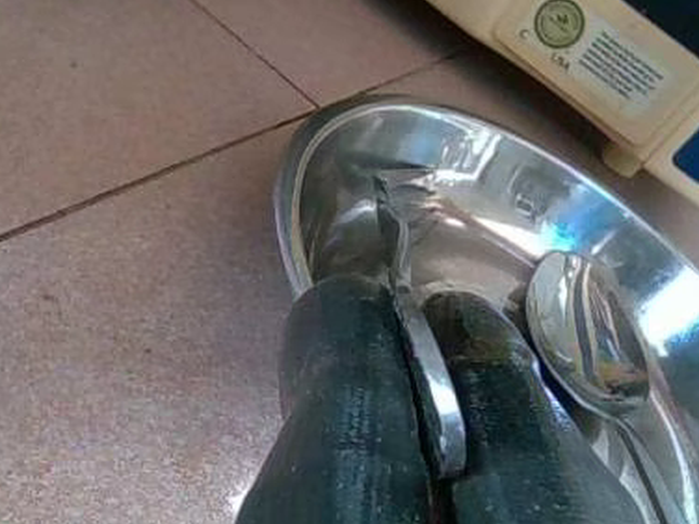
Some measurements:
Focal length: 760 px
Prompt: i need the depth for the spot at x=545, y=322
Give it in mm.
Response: ~217 millimeters

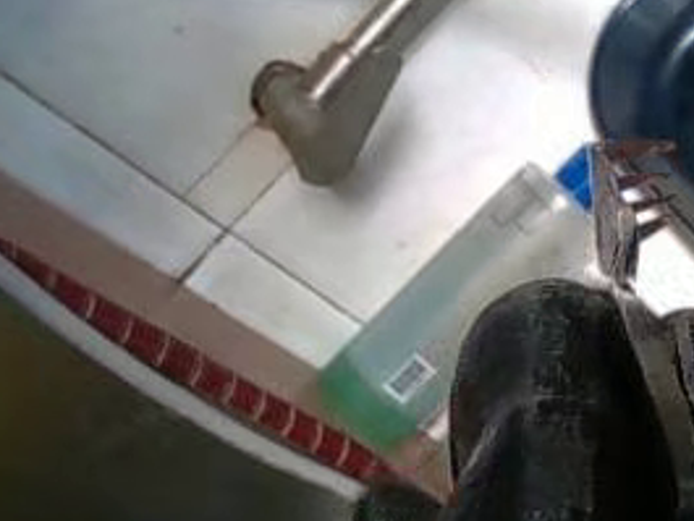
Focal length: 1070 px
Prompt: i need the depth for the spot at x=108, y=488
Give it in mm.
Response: ~500 millimeters

